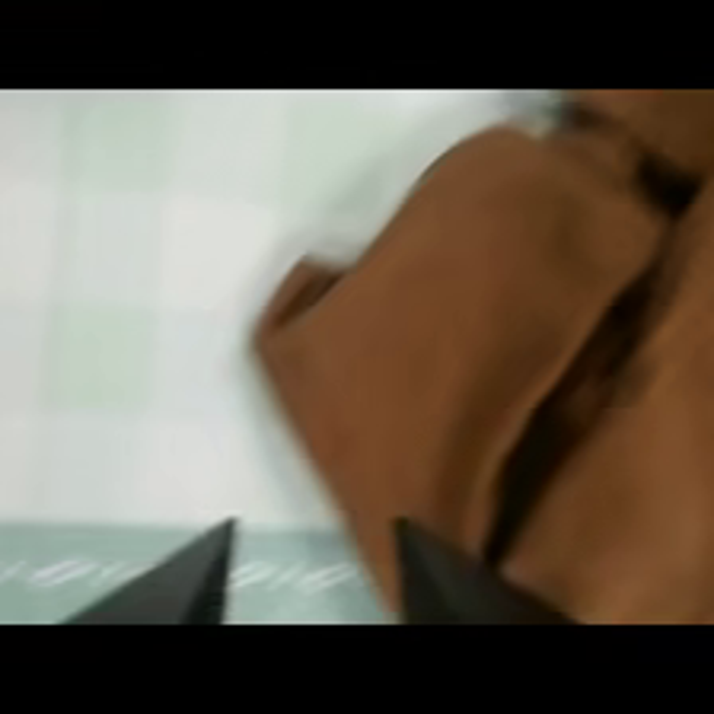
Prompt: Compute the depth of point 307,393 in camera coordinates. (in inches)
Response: 10.8

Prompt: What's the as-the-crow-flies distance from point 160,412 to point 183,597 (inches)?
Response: 6.0

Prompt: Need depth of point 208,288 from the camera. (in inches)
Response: 11.2

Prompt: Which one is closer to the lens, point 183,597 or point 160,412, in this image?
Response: point 183,597

